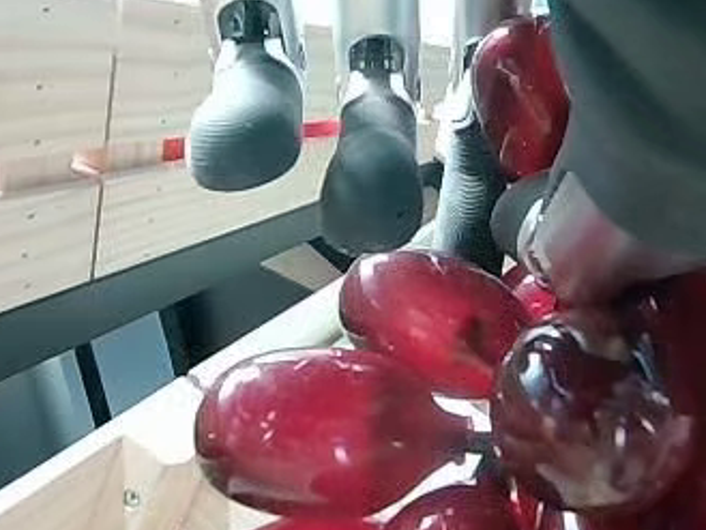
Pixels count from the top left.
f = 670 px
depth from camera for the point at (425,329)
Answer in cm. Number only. 10.1
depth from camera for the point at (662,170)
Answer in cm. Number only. 6.7
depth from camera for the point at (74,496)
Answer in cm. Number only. 27.9
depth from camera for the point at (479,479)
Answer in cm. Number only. 9.2
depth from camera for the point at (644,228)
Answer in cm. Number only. 7.5
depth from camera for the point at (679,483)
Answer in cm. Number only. 8.1
